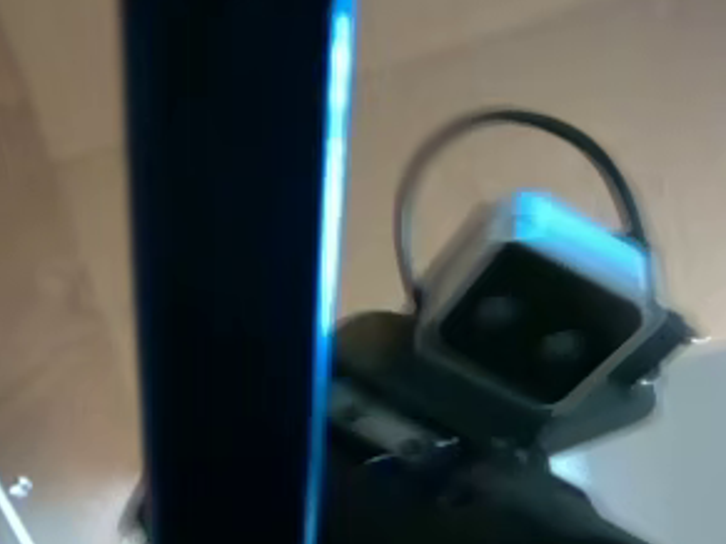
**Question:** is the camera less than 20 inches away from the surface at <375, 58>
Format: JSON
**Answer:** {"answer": false}

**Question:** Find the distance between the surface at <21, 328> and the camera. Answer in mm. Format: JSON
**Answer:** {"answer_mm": 713}

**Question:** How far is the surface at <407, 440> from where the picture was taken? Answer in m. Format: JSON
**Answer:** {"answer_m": 0.231}

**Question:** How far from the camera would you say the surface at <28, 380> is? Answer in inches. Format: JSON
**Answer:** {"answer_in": 27.3}

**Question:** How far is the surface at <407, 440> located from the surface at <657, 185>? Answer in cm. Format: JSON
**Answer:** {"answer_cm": 80.7}

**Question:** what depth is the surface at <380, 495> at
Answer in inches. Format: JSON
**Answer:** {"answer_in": 8.8}

